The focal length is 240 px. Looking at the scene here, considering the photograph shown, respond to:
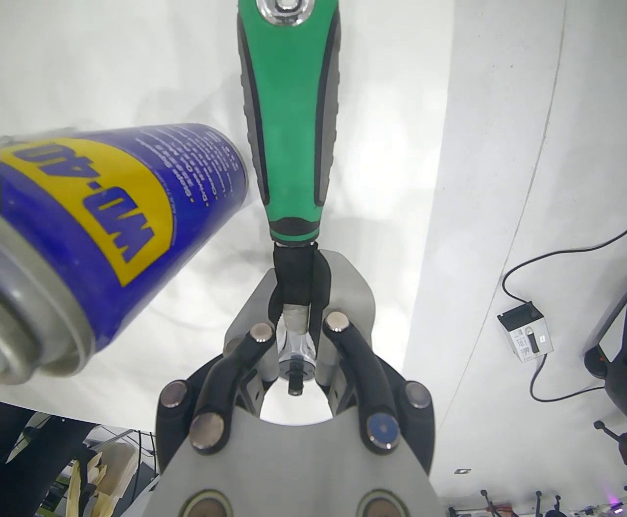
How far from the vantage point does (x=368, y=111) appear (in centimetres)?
9.0

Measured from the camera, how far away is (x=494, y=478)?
1.384m

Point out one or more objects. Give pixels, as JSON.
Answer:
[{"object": "cable", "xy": [540, 368]}]

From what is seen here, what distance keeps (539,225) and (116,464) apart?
2189 mm

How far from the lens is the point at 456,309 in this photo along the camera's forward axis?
0.836 meters

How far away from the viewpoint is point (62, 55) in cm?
8.8

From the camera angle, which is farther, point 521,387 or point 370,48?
point 521,387

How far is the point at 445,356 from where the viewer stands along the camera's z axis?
95.1 cm

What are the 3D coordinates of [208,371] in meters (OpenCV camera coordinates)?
(-0.031, 0.036, 0.080)

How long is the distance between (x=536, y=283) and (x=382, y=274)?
38.62 inches

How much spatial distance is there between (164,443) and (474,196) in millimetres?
830

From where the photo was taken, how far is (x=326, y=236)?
0.124 m

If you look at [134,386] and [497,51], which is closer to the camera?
[134,386]

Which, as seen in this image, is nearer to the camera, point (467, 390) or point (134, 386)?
point (134, 386)

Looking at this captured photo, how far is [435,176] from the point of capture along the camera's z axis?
0.100 m

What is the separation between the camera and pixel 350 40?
7.8cm

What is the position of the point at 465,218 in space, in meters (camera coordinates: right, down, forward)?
(0.492, -0.136, 0.682)

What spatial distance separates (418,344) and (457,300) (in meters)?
0.240
